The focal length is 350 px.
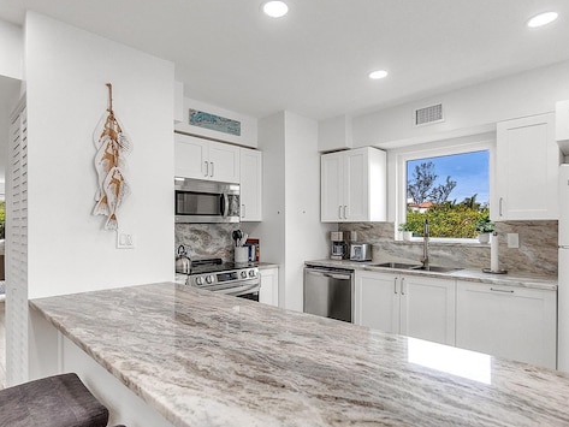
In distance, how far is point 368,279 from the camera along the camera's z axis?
3475 mm

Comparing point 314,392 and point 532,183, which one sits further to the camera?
point 532,183

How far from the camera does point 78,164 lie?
217 centimetres

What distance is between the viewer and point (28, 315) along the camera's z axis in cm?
201

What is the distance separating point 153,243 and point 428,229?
275 cm

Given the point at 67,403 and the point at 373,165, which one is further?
the point at 373,165

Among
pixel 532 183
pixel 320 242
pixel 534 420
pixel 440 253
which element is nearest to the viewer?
pixel 534 420

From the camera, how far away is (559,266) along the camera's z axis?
2224 mm

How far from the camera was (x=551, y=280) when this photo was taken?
2530 mm

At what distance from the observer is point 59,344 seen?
2.05 meters

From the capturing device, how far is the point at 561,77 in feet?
8.83

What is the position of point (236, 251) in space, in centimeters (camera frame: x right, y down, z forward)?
(-53, 43, 391)

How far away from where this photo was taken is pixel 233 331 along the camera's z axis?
1327 millimetres

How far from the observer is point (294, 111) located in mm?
3868

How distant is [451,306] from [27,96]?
329cm

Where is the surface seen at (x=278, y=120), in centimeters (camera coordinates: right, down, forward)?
(-6, -101, 394)

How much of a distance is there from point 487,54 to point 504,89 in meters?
0.54

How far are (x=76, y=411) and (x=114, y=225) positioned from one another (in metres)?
1.23

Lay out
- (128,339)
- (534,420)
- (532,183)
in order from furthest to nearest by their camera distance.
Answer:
(532,183) → (128,339) → (534,420)

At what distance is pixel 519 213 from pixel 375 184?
145cm

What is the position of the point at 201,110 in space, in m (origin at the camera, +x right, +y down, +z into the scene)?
(-0.83, -1.03, 3.62)

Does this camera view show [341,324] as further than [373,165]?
No

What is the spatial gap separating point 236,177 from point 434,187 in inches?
84.1
